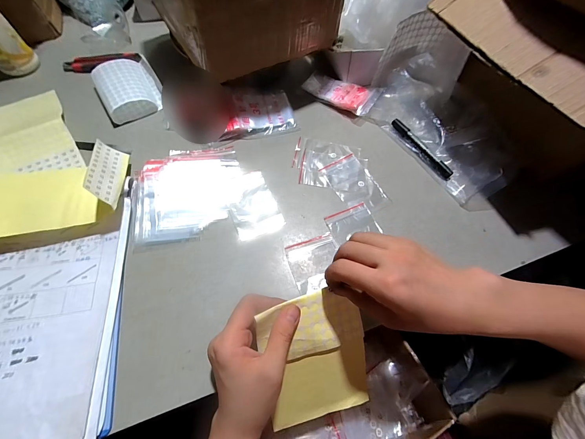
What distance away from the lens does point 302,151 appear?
44.8cm

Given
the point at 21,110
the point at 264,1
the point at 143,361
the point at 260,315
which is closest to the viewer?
the point at 260,315

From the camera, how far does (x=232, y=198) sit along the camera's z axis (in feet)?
1.295

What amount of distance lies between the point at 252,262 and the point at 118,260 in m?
0.171

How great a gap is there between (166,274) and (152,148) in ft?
0.743

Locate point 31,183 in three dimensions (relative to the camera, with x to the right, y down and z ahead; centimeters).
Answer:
(-37.4, -5.1, 37.9)

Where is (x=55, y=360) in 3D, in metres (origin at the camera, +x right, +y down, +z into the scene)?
(-0.255, 0.152, 0.286)

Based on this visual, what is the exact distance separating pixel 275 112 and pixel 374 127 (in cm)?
18.2

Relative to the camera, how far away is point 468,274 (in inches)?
9.53

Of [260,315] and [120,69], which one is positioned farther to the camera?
[120,69]

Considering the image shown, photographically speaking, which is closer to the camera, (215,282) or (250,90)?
(215,282)

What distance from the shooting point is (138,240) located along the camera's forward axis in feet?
1.183

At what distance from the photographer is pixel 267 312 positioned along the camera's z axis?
265 mm

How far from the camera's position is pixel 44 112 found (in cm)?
46.6

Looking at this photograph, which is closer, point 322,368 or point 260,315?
point 260,315

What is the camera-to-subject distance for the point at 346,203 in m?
0.404

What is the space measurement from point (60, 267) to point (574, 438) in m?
0.566

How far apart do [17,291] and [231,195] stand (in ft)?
0.920

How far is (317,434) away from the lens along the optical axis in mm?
361

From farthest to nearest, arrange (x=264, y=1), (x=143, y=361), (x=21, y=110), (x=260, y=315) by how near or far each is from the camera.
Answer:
(x=21, y=110), (x=264, y=1), (x=143, y=361), (x=260, y=315)

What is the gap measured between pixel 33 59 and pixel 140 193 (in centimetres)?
40.1

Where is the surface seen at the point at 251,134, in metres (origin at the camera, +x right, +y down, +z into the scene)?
(-0.071, -0.146, 0.456)

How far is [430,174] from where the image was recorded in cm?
43.4
